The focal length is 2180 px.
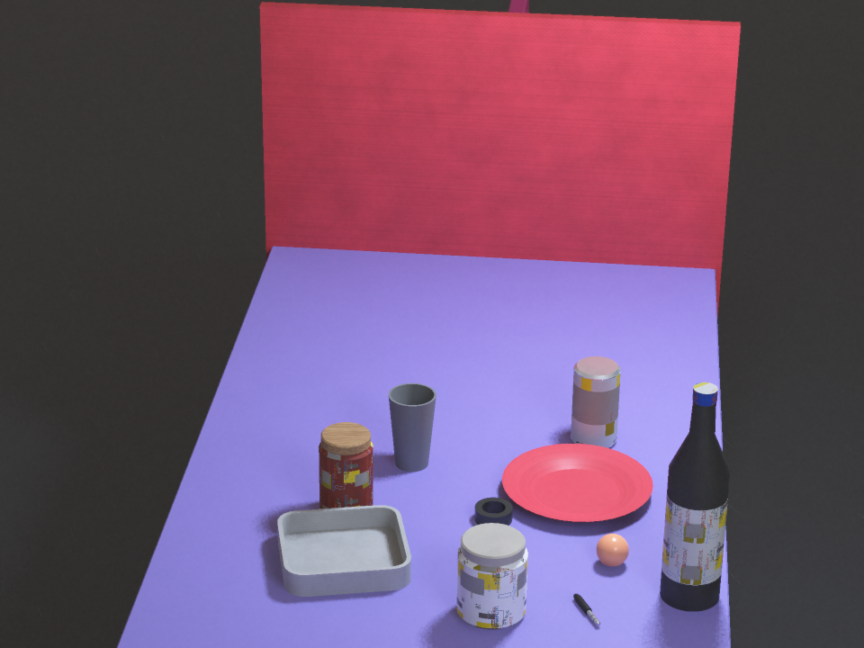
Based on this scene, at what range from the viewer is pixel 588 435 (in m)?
3.09

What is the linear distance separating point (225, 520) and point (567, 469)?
48.7 cm

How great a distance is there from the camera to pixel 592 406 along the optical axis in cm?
306.5

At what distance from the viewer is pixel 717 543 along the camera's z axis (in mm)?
2713

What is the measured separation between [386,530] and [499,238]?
2.886ft

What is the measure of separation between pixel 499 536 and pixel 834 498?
1.68 m

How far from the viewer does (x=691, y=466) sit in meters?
2.66

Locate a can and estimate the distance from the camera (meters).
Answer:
(595,401), 3.061 meters

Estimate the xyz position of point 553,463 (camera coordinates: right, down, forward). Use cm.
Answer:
(17.0, 19.6, 305.1)

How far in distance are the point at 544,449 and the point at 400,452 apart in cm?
20.4

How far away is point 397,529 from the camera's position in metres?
2.88

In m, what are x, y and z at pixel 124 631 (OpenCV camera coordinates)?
(-0.381, 0.381, 2.696)

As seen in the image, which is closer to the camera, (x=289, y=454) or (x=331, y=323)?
(x=289, y=454)

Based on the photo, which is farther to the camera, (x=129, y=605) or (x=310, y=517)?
(x=129, y=605)

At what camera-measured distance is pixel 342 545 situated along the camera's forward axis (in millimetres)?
2868

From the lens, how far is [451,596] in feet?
9.09

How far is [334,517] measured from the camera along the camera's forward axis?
9.498ft

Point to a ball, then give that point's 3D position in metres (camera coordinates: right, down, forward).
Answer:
(612,550), at (0.233, 0.292, 2.811)
